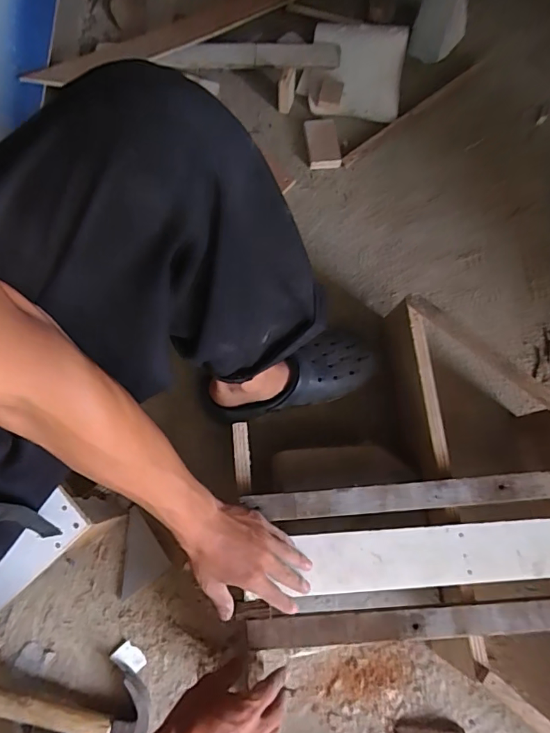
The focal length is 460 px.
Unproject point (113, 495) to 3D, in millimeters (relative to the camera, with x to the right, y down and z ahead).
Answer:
(-233, 184, 648)

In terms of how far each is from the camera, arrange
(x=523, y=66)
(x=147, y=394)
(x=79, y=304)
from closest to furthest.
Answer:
(x=79, y=304) → (x=147, y=394) → (x=523, y=66)

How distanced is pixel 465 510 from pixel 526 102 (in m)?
0.854

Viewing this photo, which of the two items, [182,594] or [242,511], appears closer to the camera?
[242,511]

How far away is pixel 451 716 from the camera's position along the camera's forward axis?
2.113 feet

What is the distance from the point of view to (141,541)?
2.165 ft

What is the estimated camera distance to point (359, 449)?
0.658 metres

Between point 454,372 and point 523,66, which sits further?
point 523,66

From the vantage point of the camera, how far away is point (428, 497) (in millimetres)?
587

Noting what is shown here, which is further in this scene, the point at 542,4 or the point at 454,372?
the point at 542,4

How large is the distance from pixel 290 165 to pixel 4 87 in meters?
0.544

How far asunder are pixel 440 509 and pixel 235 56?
2.913 feet

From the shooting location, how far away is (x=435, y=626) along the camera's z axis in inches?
21.64

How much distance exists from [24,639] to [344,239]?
78.9 cm

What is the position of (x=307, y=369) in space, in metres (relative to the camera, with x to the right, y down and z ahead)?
(0.042, 0.002, 0.631)

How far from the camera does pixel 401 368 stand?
0.680 meters

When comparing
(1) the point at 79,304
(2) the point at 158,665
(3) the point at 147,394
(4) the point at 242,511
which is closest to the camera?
(1) the point at 79,304

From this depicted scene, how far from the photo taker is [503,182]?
891 mm

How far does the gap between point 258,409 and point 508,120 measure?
0.783m

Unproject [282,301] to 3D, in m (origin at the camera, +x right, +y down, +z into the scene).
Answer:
(0.006, -0.066, 0.463)

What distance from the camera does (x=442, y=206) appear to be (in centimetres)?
86.0

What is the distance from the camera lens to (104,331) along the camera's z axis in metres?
0.317
